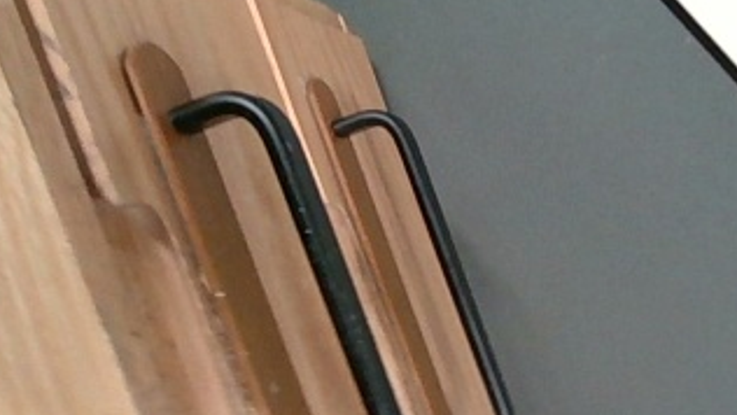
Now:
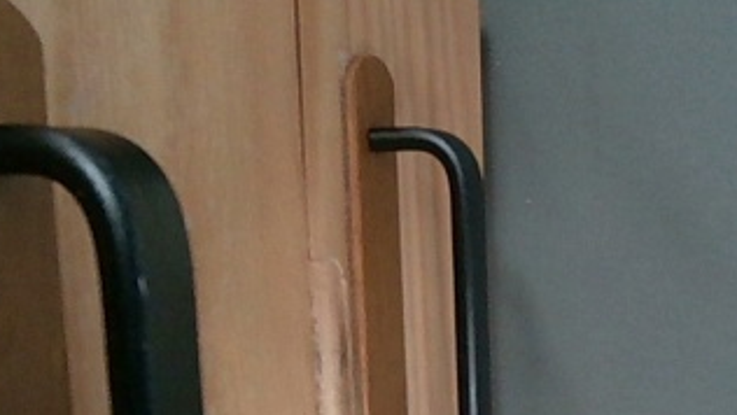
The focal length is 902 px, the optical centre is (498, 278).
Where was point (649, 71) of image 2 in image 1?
[493, 53]
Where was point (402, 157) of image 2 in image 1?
[355, 138]
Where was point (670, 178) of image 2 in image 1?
[532, 120]
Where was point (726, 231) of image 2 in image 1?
[582, 143]
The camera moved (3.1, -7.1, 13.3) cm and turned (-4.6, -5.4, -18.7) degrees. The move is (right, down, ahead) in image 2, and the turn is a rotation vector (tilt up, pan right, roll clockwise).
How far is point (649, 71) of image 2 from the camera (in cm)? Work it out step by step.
In image 1: (493, 53)
Lens distortion: small
Corrected for the turn = (493, 53) rotated by (4.6, 5.4, 18.7) degrees = (664, -2)
Disparity in y = -2 - 71 = -73 px
Pixels from centre = -2 - 278 = -280 px
Depth = (focal length * move down - pixels from centre * move ahead) / disparity = (902 * (-7.1) - (-280) * 13.3) / (-73) = (-6404.2 - (-3724)) / (-73) = -2680.2 / (-73) = 36.7 cm
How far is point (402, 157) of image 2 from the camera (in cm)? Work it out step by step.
In image 1: (355, 138)
Lens distortion: small
Corrected for the turn = (355, 138) rotated by (4.6, 5.4, 18.7) degrees = (502, 40)
Disparity in y = 40 - 157 = -117 px
Pixels from centre = 40 - 278 = -238 px
Depth = (focal length * move down - pixels from centre * move ahead) / disparity = (902 * (-7.1) - (-238) * 13.3) / (-117) = (-6404.2 - (-3165.4)) / (-117) = -3238.8 / (-117) = 27.7 cm
